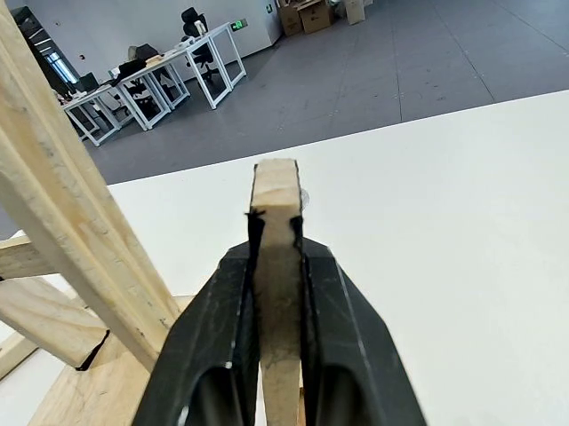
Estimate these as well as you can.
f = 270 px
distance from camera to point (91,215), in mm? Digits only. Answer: 121
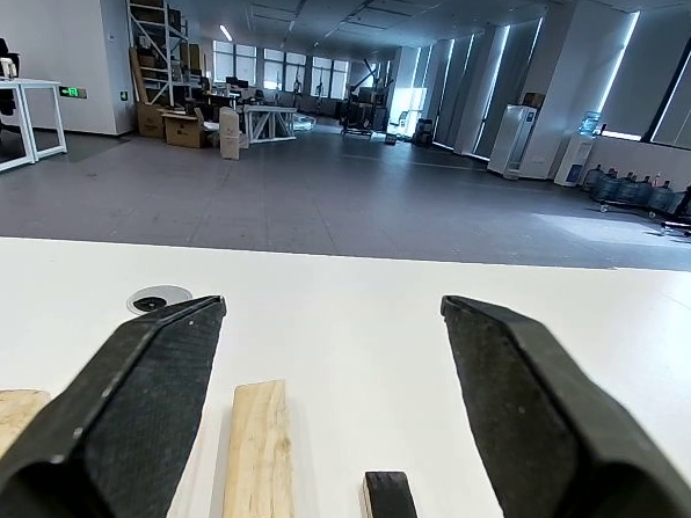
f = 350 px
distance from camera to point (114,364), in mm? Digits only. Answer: 59
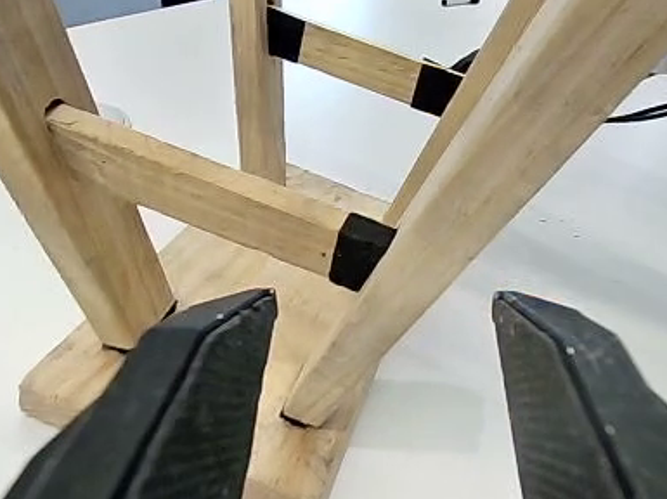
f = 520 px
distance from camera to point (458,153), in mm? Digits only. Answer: 118
